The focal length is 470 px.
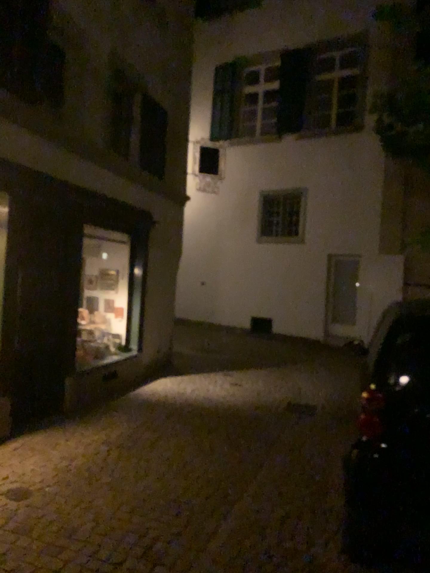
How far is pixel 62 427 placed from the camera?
4.57 meters

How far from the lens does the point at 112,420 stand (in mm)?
4906

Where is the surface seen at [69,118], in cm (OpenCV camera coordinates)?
(-146, -163, 474)

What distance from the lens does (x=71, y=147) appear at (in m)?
4.80

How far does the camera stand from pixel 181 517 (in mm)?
3168

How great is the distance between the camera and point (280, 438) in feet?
15.8

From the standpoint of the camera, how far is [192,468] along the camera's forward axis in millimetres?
3965

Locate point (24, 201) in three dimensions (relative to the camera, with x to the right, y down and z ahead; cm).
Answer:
(-173, -72, 430)

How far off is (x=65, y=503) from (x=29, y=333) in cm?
184

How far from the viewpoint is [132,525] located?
9.86 feet

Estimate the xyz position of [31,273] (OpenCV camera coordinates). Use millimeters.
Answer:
(-1746, -68, 4500)

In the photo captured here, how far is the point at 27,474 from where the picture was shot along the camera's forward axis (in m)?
3.53

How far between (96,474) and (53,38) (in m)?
3.85

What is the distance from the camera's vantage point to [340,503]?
351cm

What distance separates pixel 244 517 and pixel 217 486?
1.56 feet
